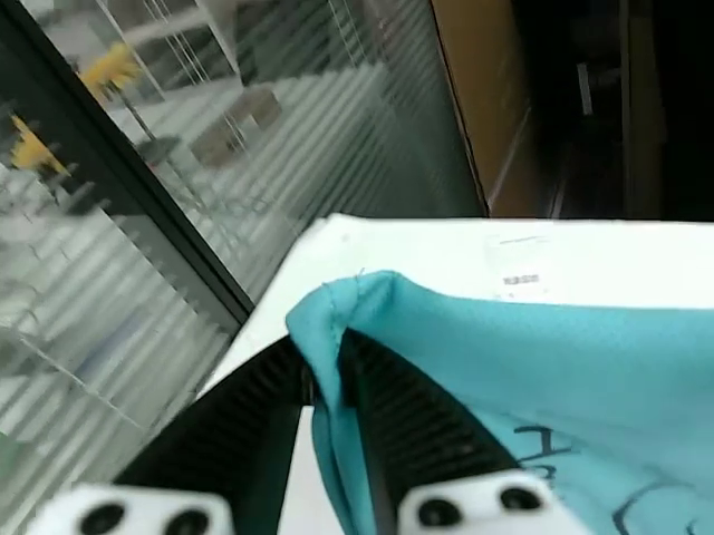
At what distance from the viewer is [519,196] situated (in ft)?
4.873

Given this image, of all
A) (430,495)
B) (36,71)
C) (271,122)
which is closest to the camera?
(430,495)

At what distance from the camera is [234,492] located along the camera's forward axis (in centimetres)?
8.0

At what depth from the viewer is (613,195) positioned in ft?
5.000

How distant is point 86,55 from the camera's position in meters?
0.522

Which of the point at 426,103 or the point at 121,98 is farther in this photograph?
the point at 426,103

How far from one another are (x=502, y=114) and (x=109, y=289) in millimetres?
1130

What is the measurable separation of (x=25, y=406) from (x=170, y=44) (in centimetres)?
42.5

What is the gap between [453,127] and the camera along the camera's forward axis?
1181 millimetres

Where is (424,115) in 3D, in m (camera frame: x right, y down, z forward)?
(0.168, -0.309, 1.075)

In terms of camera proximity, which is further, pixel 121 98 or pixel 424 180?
pixel 424 180

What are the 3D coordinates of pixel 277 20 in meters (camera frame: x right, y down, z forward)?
(-0.098, -0.349, 0.739)

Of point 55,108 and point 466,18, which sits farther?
point 466,18

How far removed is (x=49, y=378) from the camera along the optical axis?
1.652ft

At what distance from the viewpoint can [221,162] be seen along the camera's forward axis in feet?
2.198

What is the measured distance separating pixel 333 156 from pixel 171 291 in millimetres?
374

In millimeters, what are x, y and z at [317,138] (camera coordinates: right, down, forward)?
(-45, -198, 818)

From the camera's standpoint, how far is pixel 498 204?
4.419ft

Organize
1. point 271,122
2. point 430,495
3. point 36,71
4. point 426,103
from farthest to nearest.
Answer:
point 426,103, point 271,122, point 36,71, point 430,495

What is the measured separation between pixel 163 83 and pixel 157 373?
1.123ft

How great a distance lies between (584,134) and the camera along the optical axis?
5.795 feet

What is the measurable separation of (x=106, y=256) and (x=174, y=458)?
50.9 centimetres

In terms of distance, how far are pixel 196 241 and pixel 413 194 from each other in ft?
1.822
